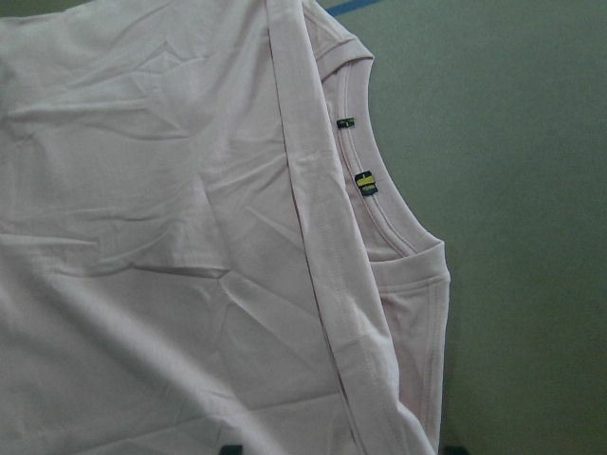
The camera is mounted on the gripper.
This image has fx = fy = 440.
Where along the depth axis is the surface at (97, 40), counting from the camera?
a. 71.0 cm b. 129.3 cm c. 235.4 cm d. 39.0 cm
d
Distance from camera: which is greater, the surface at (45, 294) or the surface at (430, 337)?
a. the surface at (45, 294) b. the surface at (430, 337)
a
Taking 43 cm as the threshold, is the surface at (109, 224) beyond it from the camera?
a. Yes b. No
b
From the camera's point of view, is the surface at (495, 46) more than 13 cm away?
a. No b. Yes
b
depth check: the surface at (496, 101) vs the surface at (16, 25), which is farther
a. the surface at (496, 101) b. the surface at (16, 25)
b
